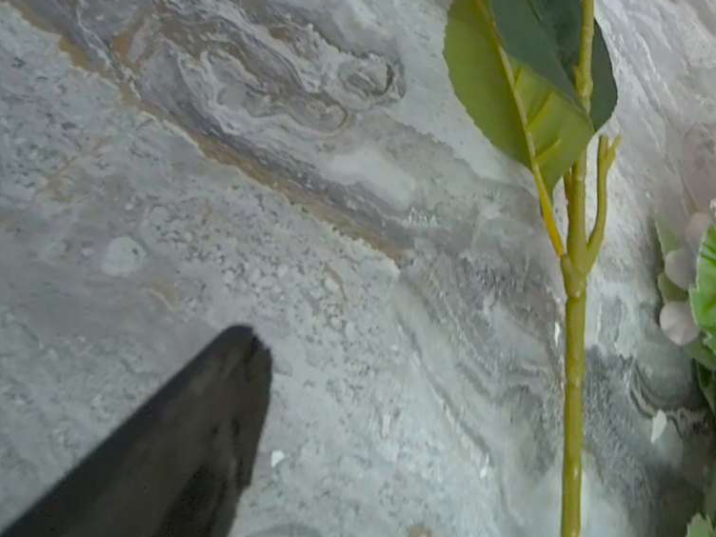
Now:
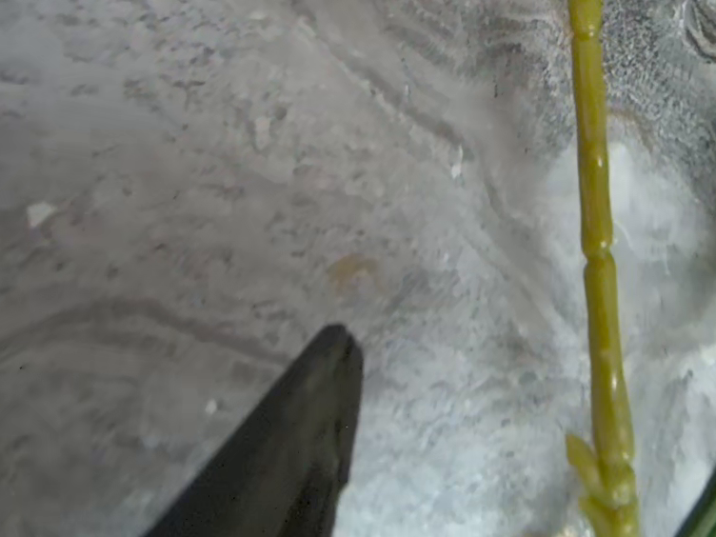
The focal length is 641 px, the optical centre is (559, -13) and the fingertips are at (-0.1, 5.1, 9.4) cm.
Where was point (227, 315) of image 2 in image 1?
out of view
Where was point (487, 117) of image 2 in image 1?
[505, 436]
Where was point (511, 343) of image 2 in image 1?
out of view
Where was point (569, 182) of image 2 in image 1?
[552, 495]
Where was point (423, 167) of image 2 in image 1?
[465, 466]
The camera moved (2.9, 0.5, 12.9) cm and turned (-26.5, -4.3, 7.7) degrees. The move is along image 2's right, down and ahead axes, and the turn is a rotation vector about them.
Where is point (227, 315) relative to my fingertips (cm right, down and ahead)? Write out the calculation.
Match in image 1: out of view, so can't triangulate
Estimated depth ~ 11.4 cm
Right of the camera ~ -5.9 cm
Down from the camera ~ 5.4 cm
Offset = (right, down, depth) - fingertips = (-5.9, 5.4, 11.4) - (-0.1, 5.1, 9.4) = (-5.8, 0.3, 2.0) cm
Between the fingers? no
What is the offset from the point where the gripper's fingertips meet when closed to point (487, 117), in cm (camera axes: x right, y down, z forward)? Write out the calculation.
Match in image 1: (505, 436)
Lens distortion: small
Without the rotation = (505, 436) rotated by (26.5, 4.3, -7.7) degrees = (591, 83)
Disparity in x = 591 - 487 = 104 px
Pixels from centre = 591 - 559 = 32 px
Depth = (focal length * move right - pixels from centre * move ahead) / disparity = (641 * 2.9 - 32 * 12.9) / 104 = (1858.9 - 412.8) / 104 = 1446.1 / 104 = 13.9 cm
Right of the camera ~ -1.6 cm
Down from the camera ~ 2.6 cm
Offset = (right, down, depth) - fingertips = (-1.6, 2.6, 13.9) - (-0.1, 5.1, 9.4) = (-1.5, -2.5, 4.5) cm
Between the fingers? no
